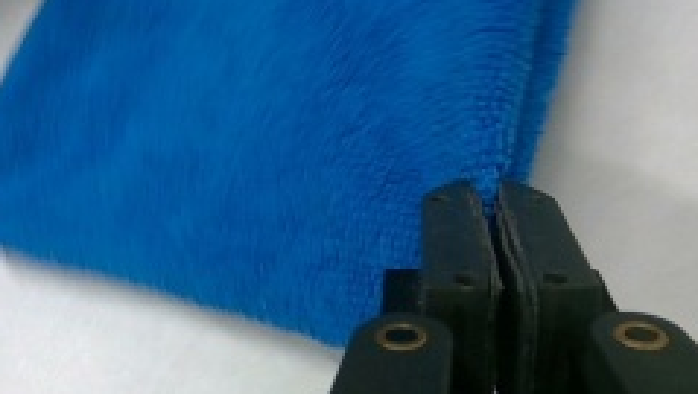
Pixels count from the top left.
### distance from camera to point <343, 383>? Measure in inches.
2.4 in.

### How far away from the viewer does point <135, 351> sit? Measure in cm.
About 15.8 cm.

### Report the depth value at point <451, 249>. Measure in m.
Depth: 0.083 m.

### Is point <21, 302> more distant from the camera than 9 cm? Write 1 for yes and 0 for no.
1

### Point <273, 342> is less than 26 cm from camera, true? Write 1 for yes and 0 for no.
1

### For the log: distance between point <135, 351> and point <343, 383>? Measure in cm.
Straight line: 11.0 cm.

